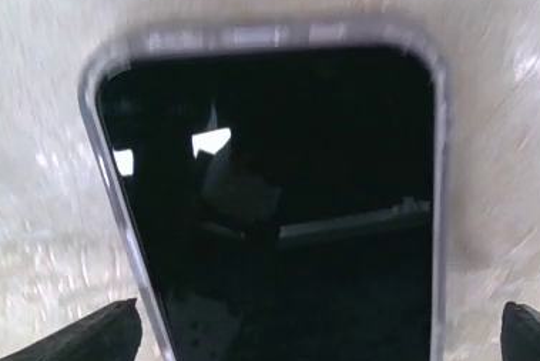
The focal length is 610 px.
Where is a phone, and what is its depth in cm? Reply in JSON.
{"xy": [270, 124], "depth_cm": 13.4}
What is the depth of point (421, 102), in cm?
13.1
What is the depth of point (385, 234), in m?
0.150
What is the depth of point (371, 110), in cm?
13.2
